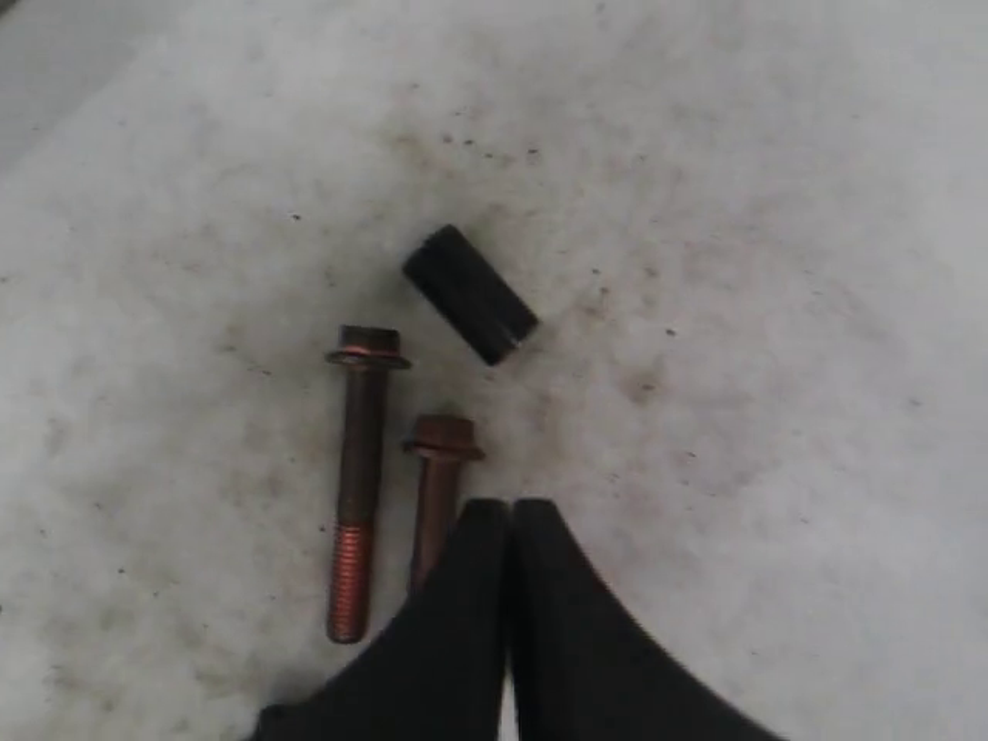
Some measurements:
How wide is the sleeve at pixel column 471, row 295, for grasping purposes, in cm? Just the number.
1.7
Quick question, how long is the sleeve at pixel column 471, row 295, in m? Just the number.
0.035
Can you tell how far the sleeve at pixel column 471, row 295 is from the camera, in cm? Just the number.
18.6
